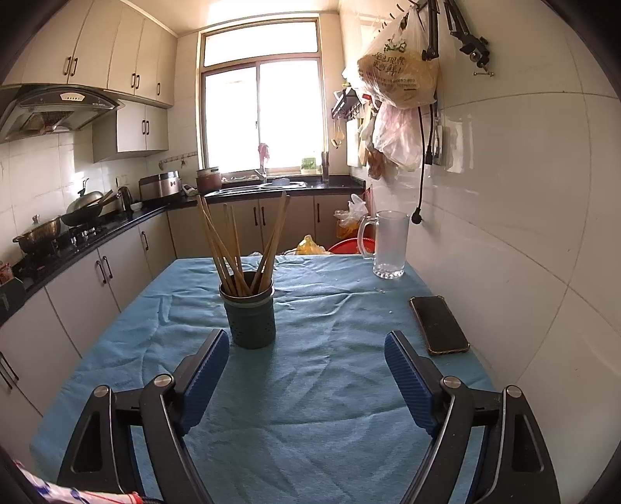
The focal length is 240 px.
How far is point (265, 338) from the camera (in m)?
0.36
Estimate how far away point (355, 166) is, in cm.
158.3
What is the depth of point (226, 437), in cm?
21.6
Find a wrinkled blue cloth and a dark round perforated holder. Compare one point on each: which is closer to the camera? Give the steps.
Wrinkled blue cloth: pixel (311, 407), depth ≈ 26.3 cm
Dark round perforated holder: pixel (250, 318), depth ≈ 33.3 cm
Compare the depths: 26.3 < 33.3
Answer: wrinkled blue cloth
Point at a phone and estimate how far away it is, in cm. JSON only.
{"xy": [439, 325], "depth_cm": 37.5}
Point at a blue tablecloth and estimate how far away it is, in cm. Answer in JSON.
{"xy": [311, 388], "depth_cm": 29.1}
